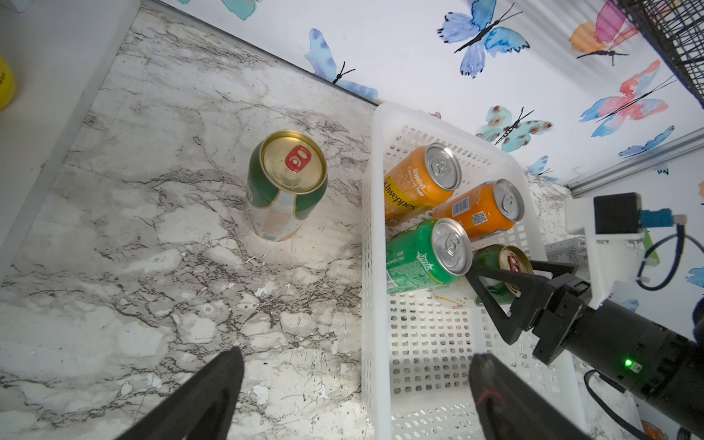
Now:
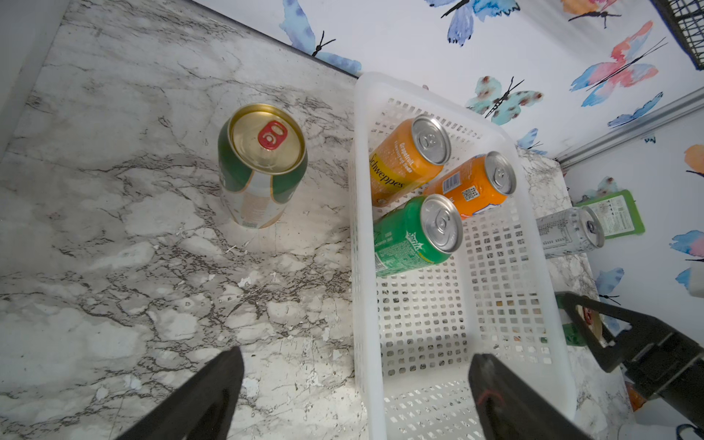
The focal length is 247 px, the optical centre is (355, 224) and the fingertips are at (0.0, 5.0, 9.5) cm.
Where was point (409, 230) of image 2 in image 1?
[420, 251]
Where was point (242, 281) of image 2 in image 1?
[258, 290]
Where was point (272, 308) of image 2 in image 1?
[285, 319]
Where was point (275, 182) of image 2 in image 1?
[298, 200]
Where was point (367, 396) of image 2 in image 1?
[374, 410]
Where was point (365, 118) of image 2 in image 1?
[381, 144]
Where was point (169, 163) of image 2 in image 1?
[200, 178]
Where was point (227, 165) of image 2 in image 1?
[255, 184]
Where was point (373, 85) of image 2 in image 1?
[390, 113]
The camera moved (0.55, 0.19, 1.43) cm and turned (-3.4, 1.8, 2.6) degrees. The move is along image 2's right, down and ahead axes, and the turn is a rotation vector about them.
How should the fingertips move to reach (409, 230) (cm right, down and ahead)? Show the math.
Same point in image 1: (420, 251)
Lens distortion: small
With the camera's turn undone = (420, 251) rotated by (3.4, -1.8, -2.6) degrees = (412, 233)
Shift in x = 412 - 409 = 3 px, too small to triangulate
Estimated depth ≈ 22.1 cm
Right of the camera = (x - centre x) · depth / focal length = (409 - 355) · 22.1 / 247 = 4.8 cm
Down from the camera = (y - centre y) · depth / focal length = (230 - 224) · 22.1 / 247 = 0.5 cm
From the fingertips = (right, down, depth) - fingertips = (4.8, 0.5, 22.1) - (0.0, 5.0, 9.5) = (4.8, -4.5, 12.6) cm
Between the fingers? no
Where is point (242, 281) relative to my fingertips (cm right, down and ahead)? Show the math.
Same point in image 1: (258, 290)
Lens distortion: small
With the camera's turn undone = (258, 290) rotated by (3.4, -1.8, -2.6) degrees = (253, 280)
Shift in x = 253 - 242 = 11 px
Pixels from centre = 253 - 355 = -102 px
Depth = (focal length · move right - pixels from centre · move ahead) / shift = (247 · 0.55 - (-102) · 1.43) / 11 = (135.85 - (-145.86)) / 11 = 281.71 / 11 = 25.6 cm
Right of the camera ≈ -11.7 cm
Down from the camera ≈ 5.5 cm
From the fingertips = (right, down, depth) - fingertips = (-11.7, 5.5, 25.6) - (0.0, 5.0, 9.5) = (-11.7, 0.5, 16.1) cm
Between the fingers? no
